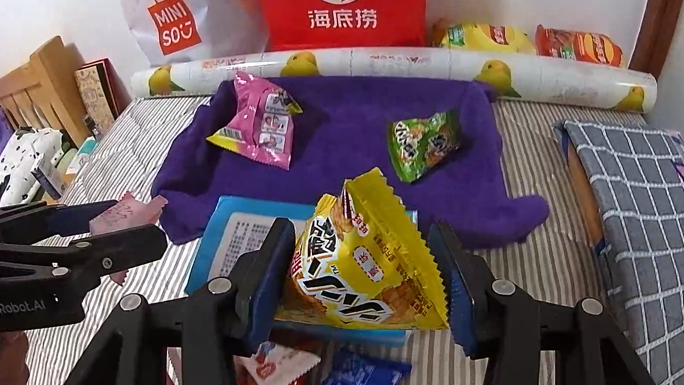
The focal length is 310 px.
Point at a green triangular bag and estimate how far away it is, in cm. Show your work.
Pixel: (422, 146)
Edge pixels: (420, 118), (430, 169)
Size in the image = sqrt((430 - 420)**2 + (169 - 118)**2) = 52 px
True size ~ 5.0 cm
Distance = focal length * true size / size in the image = 310 * 5.0 / 52 = 29.8 cm
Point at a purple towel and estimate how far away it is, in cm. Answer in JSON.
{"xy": [346, 156], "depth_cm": 33.5}
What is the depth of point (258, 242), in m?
0.201
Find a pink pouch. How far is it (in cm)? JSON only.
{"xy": [259, 126], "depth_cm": 32.4}
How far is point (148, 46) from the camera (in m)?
0.421
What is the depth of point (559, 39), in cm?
41.7
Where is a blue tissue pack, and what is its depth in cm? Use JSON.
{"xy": [224, 248], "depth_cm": 19.9}
